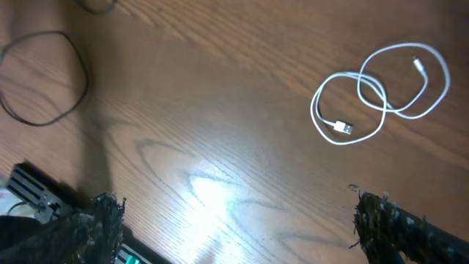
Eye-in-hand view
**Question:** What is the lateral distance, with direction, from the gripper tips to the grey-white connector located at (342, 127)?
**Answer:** 16.9 centimeters right

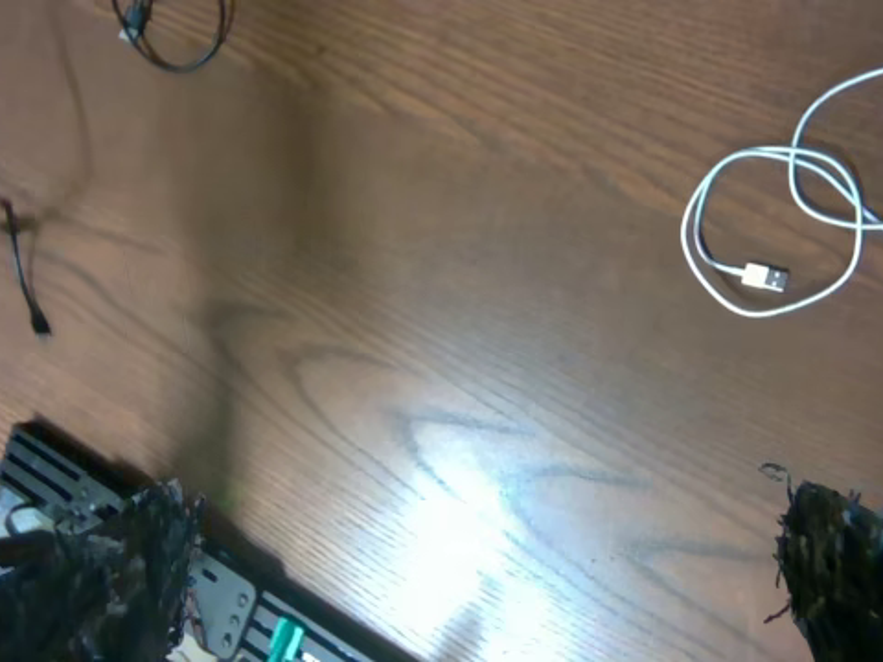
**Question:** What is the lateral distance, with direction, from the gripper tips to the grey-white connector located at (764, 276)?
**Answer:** 19.0 centimeters right

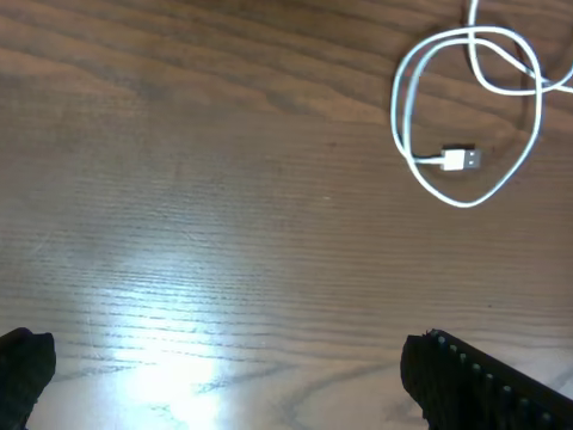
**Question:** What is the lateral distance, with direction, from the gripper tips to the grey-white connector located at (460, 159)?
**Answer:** 15.8 centimeters right

